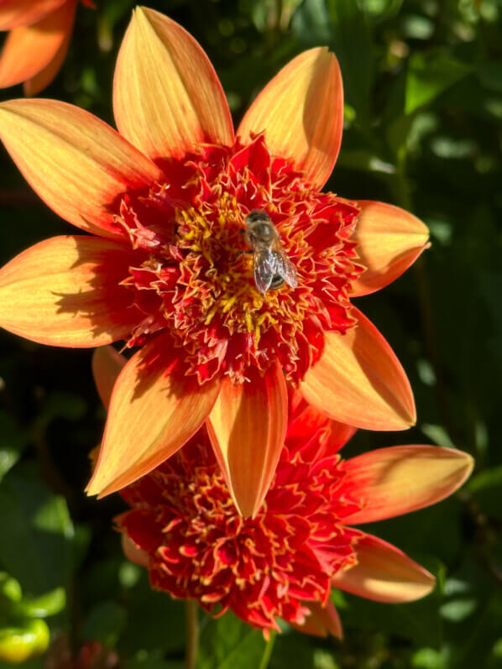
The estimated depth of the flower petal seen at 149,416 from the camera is 20.6 centimetres.
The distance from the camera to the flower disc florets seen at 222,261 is 21.3 centimetres.
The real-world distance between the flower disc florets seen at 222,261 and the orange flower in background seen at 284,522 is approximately 4.6 centimetres.
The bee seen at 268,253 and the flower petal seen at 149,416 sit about 3.3 centimetres from each other.
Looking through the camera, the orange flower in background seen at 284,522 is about 21.2 centimetres away.
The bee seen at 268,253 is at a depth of 20.2 centimetres.
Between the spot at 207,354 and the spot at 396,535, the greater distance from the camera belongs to the spot at 396,535.
